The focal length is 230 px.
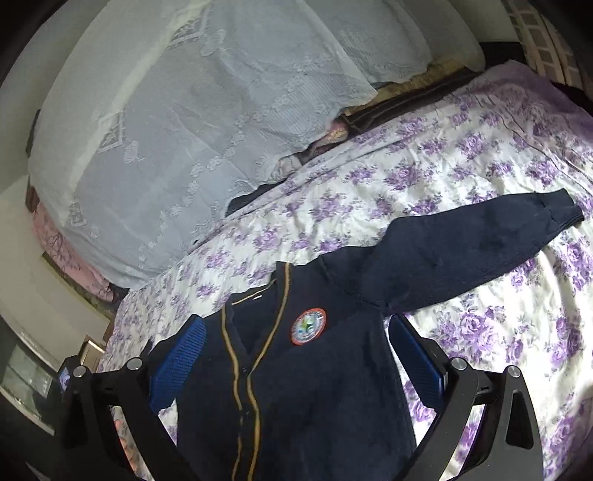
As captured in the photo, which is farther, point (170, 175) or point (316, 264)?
point (170, 175)

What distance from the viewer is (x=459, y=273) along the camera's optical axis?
0.19 metres

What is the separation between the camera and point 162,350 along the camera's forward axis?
0.07 m

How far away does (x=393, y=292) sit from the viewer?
0.22m

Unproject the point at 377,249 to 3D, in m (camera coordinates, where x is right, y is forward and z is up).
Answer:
(0.094, 0.260, 0.002)

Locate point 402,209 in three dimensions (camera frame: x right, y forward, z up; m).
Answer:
(0.149, 0.301, 0.061)

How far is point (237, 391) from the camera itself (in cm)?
23.9

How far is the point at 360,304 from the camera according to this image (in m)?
0.23

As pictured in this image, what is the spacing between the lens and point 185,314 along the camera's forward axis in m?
0.47

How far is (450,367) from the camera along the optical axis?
6.2 cm

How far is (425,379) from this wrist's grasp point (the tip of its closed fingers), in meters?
0.08

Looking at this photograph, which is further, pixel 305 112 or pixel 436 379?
pixel 305 112

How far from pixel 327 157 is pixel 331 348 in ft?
1.42

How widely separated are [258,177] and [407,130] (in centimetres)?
44.0

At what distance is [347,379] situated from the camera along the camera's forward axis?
18.6 cm

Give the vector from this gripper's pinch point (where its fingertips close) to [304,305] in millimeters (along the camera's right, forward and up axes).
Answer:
(7, 163, -34)

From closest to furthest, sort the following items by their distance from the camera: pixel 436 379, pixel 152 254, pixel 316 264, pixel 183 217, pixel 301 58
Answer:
1. pixel 436 379
2. pixel 316 264
3. pixel 301 58
4. pixel 183 217
5. pixel 152 254

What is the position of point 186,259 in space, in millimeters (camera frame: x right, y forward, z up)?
(-371, 695, -26)

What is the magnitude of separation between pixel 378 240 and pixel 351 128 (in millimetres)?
417

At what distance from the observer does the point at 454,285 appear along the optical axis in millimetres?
184

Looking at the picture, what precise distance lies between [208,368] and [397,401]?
287 millimetres

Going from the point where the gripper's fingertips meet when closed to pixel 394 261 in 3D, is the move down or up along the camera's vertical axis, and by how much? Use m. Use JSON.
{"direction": "up", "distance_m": 0.026}

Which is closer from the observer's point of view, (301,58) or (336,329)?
(336,329)

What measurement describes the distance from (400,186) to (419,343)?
0.32 metres

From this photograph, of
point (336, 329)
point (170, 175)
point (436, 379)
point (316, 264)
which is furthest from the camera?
point (170, 175)

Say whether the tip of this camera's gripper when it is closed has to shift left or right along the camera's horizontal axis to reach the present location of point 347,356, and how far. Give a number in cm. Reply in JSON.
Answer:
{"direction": "right", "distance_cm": 4.6}

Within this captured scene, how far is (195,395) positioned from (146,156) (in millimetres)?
709
